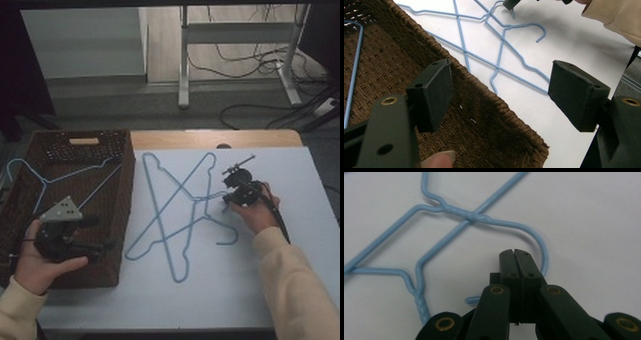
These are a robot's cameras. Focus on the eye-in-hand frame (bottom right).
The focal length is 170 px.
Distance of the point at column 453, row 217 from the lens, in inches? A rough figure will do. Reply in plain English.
The point at column 453, row 217 lies at roughly 5 in from the camera.

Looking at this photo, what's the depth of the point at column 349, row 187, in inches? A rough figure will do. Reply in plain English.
The camera sees the point at column 349, row 187 at a depth of 5 in.

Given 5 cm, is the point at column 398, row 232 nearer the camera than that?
no

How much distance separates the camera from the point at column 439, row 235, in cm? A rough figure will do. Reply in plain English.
From the lens, the point at column 439, row 235 is about 12 cm away.

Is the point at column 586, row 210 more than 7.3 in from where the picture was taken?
no

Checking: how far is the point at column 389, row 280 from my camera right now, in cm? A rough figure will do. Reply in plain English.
The distance from the camera to the point at column 389, row 280 is 12 cm.

